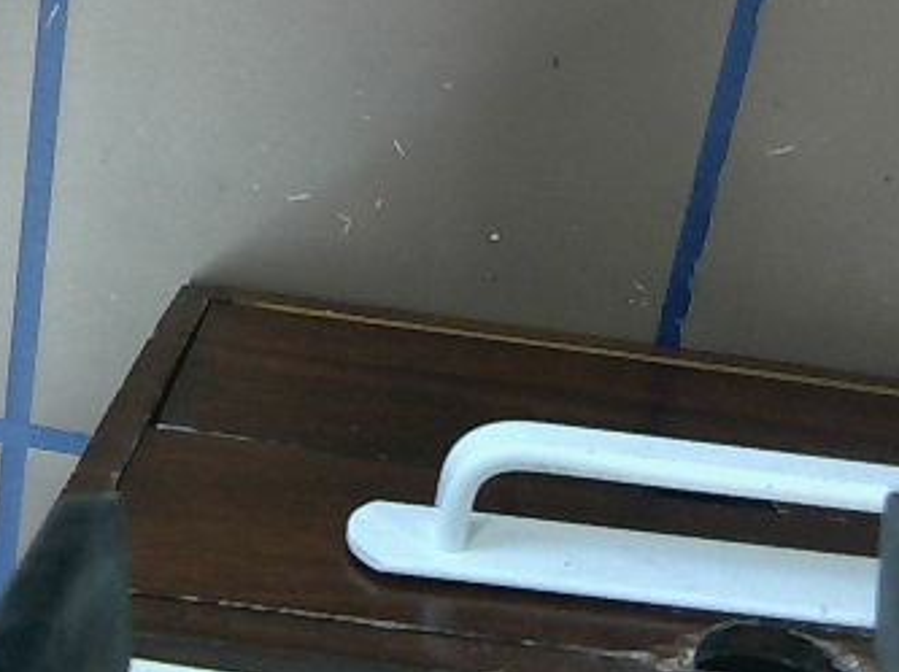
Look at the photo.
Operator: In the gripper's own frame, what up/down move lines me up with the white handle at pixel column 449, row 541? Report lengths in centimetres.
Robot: Down 7.7 centimetres.
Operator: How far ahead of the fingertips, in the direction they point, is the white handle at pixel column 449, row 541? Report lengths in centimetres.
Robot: 14.2 centimetres.
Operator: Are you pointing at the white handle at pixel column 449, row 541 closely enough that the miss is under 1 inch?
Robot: No.
